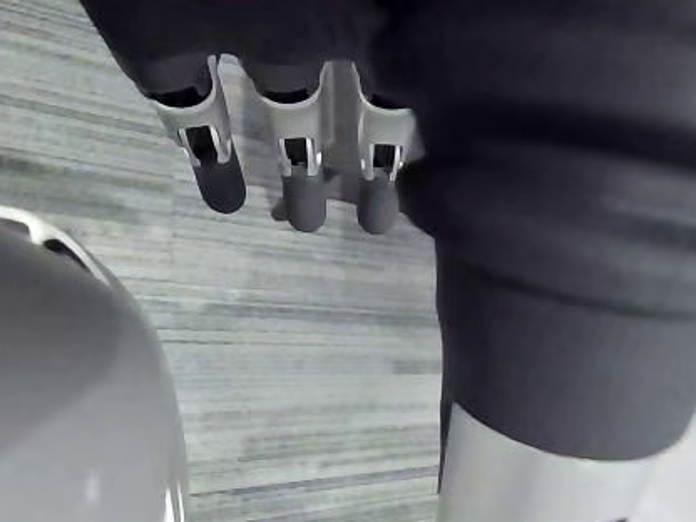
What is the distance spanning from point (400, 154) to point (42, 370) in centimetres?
12.4

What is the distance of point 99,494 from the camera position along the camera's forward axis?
0.158m

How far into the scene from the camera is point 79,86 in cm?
62.8

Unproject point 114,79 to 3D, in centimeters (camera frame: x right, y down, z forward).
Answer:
(-27.4, -21.4, 64.5)

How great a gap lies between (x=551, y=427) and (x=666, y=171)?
0.035m

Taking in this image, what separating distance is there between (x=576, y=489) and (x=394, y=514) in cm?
73.9

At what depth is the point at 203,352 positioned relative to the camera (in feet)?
2.092

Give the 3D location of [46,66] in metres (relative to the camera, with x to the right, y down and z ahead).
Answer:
(-0.335, -0.216, 0.615)

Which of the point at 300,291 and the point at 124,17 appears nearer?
the point at 124,17

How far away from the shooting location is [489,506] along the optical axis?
0.234ft

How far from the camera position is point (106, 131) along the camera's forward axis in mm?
631

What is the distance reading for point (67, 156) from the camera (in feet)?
1.997

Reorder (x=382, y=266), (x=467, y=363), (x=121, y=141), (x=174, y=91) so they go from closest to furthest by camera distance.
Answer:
(x=467, y=363) < (x=174, y=91) < (x=121, y=141) < (x=382, y=266)

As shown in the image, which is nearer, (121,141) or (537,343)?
(537,343)

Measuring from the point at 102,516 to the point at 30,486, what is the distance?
29 millimetres

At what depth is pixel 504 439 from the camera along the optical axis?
0.221ft

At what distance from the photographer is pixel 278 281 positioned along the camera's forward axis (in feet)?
2.283

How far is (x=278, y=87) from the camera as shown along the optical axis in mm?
134

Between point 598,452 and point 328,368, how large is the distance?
662 mm

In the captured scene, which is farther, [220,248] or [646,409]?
[220,248]

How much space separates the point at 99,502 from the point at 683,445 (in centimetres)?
74.8

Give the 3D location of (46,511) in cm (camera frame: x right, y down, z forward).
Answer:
(-8.1, 6.8, 14.1)

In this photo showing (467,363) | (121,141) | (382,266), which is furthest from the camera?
(382,266)
